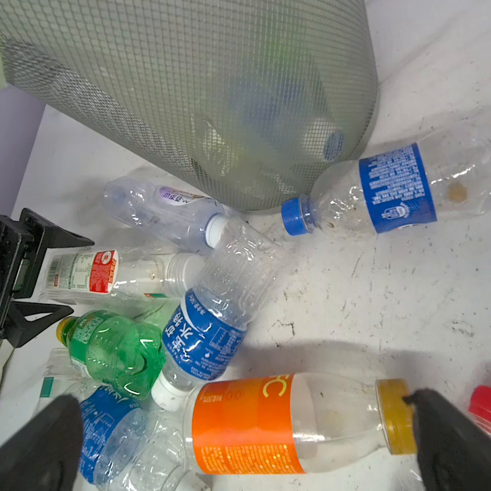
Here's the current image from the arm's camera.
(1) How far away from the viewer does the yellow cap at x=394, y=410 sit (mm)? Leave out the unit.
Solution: 215
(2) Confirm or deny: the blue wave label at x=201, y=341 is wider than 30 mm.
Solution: Yep.
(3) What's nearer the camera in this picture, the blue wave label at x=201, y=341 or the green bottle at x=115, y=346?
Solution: blue wave label
